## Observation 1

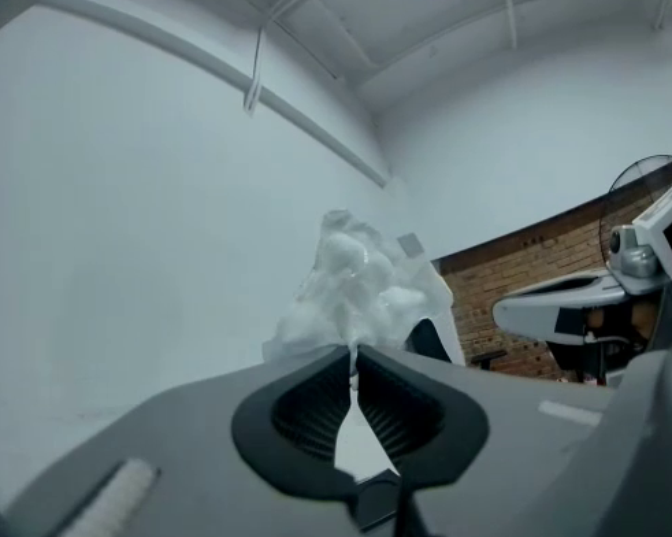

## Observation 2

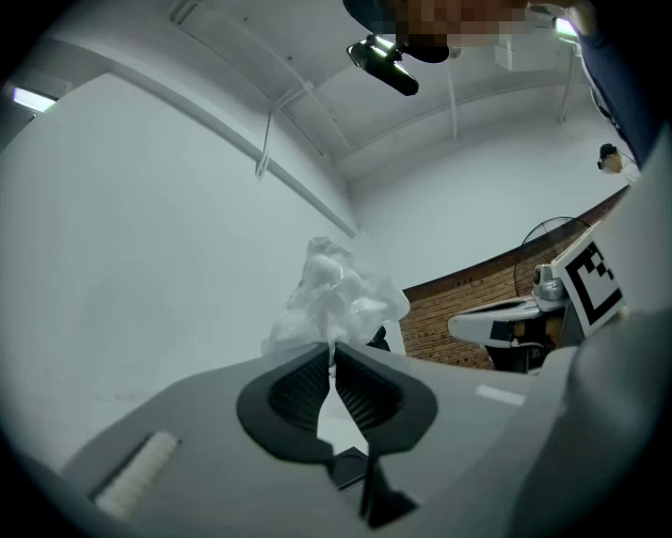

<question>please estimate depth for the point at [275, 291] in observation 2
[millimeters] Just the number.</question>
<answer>650</answer>
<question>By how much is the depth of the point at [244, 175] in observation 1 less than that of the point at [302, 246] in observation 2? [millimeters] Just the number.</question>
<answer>312</answer>
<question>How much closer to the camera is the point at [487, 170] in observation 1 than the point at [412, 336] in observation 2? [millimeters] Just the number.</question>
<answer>339</answer>
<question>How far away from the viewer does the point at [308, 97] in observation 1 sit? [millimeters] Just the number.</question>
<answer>960</answer>
